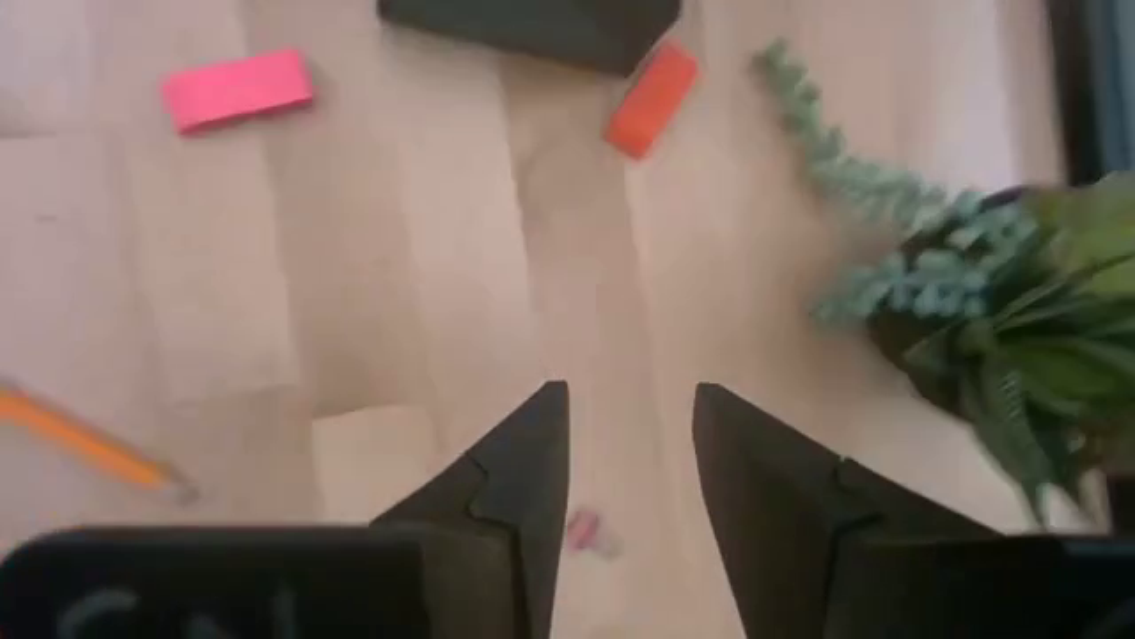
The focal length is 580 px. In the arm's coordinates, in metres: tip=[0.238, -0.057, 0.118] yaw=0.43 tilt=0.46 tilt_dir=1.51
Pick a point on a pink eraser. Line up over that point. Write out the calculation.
Pink eraser: at (222, 91)
Spot straight below the gripper: (522, 379)
Gap right in the picture: about -0.109 m
Gap up in the picture: about 0.102 m
Picture right, in the arm's axes = (cos(yaw), sin(yaw)) = (cos(0.43), sin(0.43)) = (0.909, 0.417)
Picture up, in the arm's axes = (-sin(yaw), cos(yaw)) = (-0.417, 0.909)
Move = gap right * picture right + gap up * picture up = -0.109 * (0.909, 0.417) + 0.102 * (-0.417, 0.909) = (-0.142, 0.047) m
Goal = tip + move = (0.238, -0.057) + (-0.142, 0.047) = (0.096, -0.010) m
Distance to move = sqrt((-0.142)^2 + 0.047^2) = 0.150 m
Lined up before the move (within 0.02 m)? 0.150 >= 0.02, so no
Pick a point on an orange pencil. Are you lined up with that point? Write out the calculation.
Orange pencil: at (93, 444)
Spot straight below the gripper: (522, 379)
Gap right in the picture: about -0.144 m
Gap up in the picture: about -0.021 m
Picture right, in the arm's axes = (cos(yaw), sin(yaw)) = (cos(0.43), sin(0.43)) = (0.909, 0.417)
Picture up, in the arm's axes = (-sin(yaw), cos(yaw)) = (-0.417, 0.909)
Move = gap right * picture right + gap up * picture up = -0.144 * (0.909, 0.417) + (-0.021) * (-0.417, 0.909) = (-0.122, -0.079) m
Goal = tip + move = (0.238, -0.057) + (-0.122, -0.079) = (0.116, -0.136) m
Distance to move = sqrt((-0.122)^2 + (-0.079)^2) = 0.145 m
Lined up (within 0.02 m)? 0.145 >= 0.02, so no
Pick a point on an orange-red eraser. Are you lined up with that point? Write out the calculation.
Orange-red eraser: at (651, 103)
Spot straight below the gripper: (522, 379)
Gap right in the picture: about 0.052 m
Gap up in the picture: about 0.113 m
Picture right, in the arm's axes = (cos(yaw), sin(yaw)) = (cos(0.43), sin(0.43)) = (0.909, 0.417)
Picture up, in the arm's axes = (-sin(yaw), cos(yaw)) = (-0.417, 0.909)
Move = gap right * picture right + gap up * picture up = 0.052 * (0.909, 0.417) + 0.113 * (-0.417, 0.909) = (0.000, 0.124) m
Goal = tip + move = (0.238, -0.057) + (0.000, 0.124) = (0.238, 0.067) m
Distance to move = sqrt(0.000^2 + 0.124^2) = 0.124 m
Lined up (within 0.02 m)? 0.124 >= 0.02, so no
